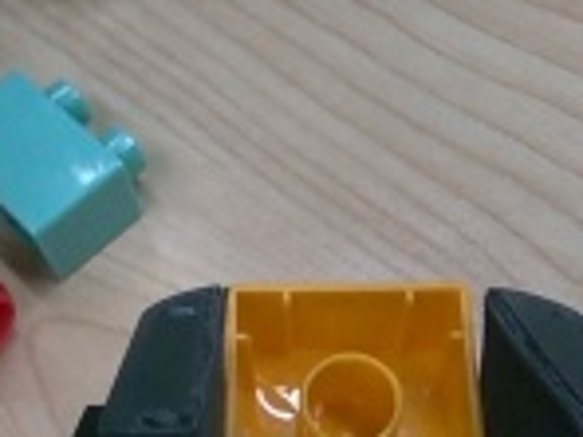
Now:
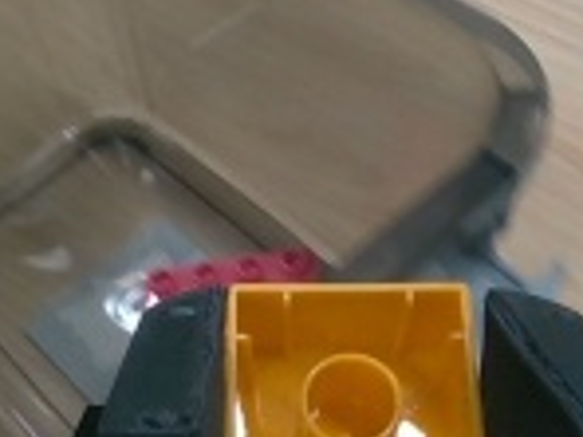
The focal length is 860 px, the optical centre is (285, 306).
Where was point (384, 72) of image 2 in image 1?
out of view
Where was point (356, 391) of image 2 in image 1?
moved
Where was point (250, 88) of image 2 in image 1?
out of view
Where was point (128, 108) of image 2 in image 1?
out of view
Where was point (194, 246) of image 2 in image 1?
out of view
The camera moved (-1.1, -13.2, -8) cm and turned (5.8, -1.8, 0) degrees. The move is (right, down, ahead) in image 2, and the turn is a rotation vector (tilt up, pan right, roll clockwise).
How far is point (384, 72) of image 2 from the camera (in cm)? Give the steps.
Match in image 1: out of view, so can't triangulate
Depth ≈ 24.6 cm
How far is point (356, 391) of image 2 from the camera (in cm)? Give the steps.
Match in image 1: it moved, so can't triangulate
Depth ≈ 10.2 cm
